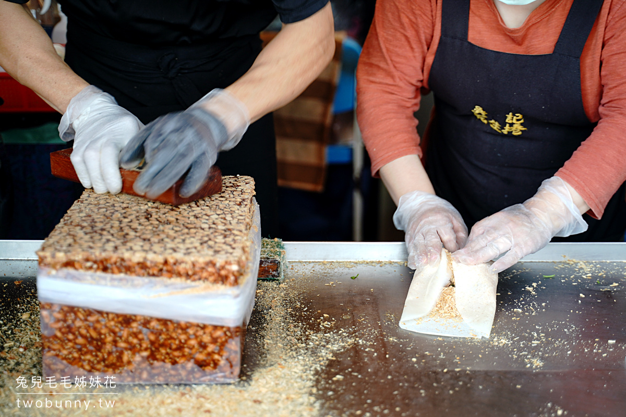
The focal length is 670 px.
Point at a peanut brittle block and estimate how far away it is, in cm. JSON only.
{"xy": [150, 259], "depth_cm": 89.3}
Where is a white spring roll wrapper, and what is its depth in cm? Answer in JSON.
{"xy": [465, 297], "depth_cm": 110.1}
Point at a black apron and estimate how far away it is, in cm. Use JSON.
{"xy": [179, 90], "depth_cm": 133.4}
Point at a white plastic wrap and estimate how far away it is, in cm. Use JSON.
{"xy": [157, 291], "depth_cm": 90.4}
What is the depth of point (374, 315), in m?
1.100
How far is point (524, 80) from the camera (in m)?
1.261
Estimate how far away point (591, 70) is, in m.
1.199
